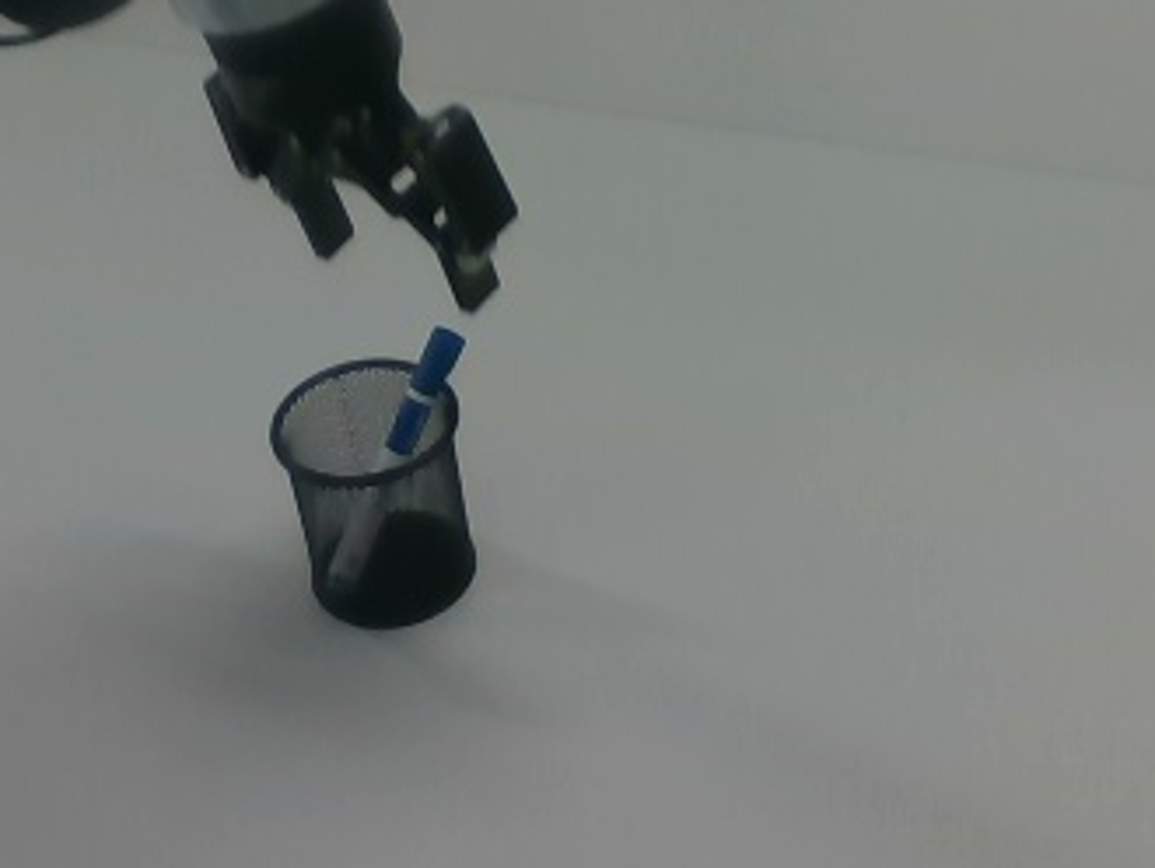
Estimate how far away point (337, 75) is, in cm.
84.2
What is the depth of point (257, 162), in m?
0.954
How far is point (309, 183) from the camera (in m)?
0.957
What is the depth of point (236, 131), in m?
0.941
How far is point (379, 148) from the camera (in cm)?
86.9
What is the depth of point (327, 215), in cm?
96.9
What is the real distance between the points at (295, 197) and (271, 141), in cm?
2.9
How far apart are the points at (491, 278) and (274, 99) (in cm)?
13.1
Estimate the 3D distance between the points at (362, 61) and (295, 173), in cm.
9.3
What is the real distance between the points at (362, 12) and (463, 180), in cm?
7.9
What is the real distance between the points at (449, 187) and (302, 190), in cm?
12.2
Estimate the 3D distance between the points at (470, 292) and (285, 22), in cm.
15.2
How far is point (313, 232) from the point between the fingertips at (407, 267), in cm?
4.8
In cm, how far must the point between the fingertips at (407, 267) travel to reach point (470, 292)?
5.0
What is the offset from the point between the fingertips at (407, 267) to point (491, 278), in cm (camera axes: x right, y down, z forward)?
3.7, 0.3, -4.1
